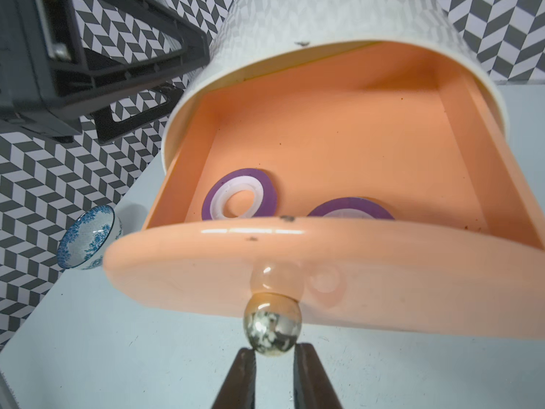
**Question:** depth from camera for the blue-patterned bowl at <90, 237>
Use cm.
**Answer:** 45.2 centimetres

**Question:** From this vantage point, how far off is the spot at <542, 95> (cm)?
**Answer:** 38.1 centimetres

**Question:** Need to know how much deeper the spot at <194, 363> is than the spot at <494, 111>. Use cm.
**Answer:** 16.4 centimetres

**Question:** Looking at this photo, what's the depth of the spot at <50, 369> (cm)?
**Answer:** 34.3 centimetres

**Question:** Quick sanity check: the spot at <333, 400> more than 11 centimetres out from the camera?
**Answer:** No

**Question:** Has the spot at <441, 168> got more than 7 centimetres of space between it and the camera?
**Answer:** Yes

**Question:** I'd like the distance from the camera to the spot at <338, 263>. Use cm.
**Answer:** 6.1 centimetres

